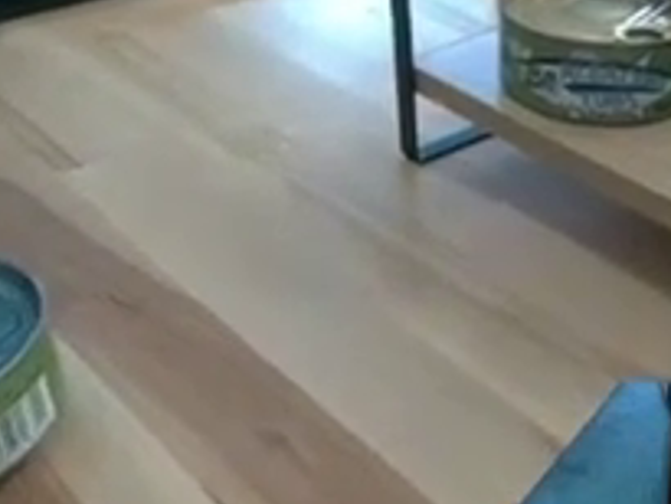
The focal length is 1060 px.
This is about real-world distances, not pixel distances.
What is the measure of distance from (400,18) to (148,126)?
0.455 feet

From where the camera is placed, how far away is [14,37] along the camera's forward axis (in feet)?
1.979

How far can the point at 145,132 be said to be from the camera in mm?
500

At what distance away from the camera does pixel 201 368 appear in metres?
0.361

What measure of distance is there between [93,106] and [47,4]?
0.134 m

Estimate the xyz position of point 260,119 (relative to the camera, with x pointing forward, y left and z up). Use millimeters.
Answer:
(506, 31, 60)

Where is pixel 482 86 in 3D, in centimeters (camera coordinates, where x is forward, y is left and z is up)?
(41.5, -5.8, 6.5)

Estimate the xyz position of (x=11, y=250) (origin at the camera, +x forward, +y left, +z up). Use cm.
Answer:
(42.8, 11.5, 0.1)

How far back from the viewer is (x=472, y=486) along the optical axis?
0.998ft

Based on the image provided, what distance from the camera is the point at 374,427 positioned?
12.98 inches

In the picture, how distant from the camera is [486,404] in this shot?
0.332 meters

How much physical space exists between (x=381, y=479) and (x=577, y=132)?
0.148 meters

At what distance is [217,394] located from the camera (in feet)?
1.145

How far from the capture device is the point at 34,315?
335 millimetres

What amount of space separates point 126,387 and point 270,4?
0.324 m

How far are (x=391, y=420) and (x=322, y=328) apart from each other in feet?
0.171

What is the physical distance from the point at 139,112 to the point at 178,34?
9.2 cm

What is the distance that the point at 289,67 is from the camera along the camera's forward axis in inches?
21.62
